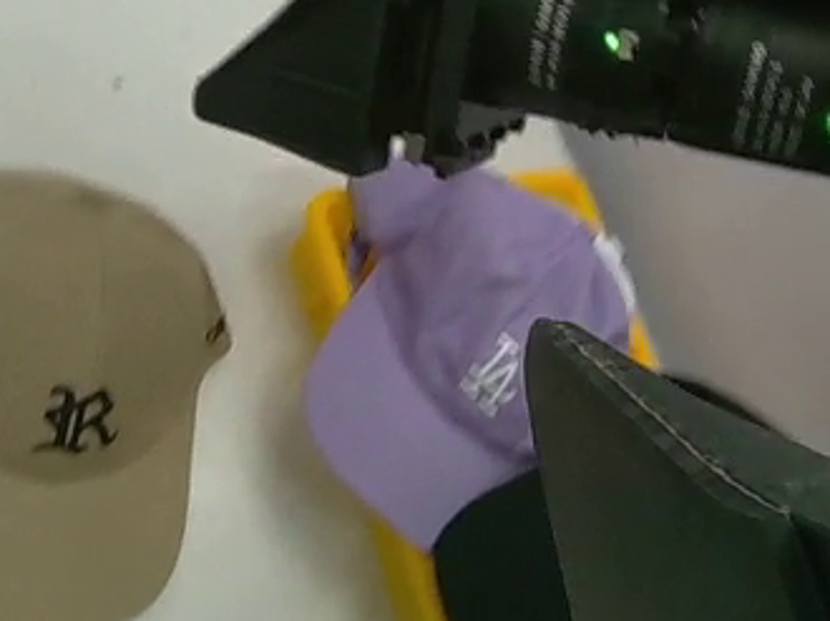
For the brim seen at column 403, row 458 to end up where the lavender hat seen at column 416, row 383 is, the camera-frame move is 9 mm right, 41 mm up and 14 mm forward.
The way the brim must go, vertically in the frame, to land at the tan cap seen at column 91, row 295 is up.
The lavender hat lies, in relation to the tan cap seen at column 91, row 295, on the right side of it in the image.
